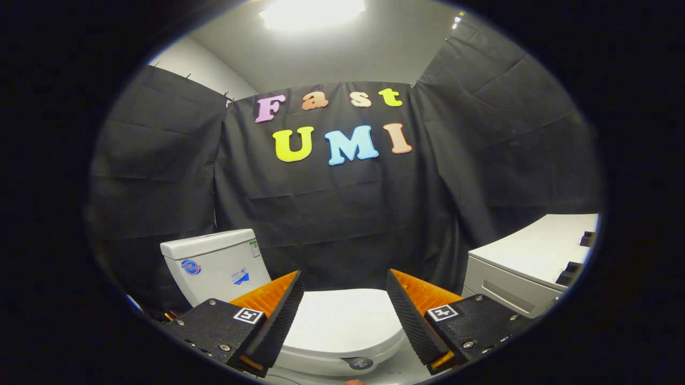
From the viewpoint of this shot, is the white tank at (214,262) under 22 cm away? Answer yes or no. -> no
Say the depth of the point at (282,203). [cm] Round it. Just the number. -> 117
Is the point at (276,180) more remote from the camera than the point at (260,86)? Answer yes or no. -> no
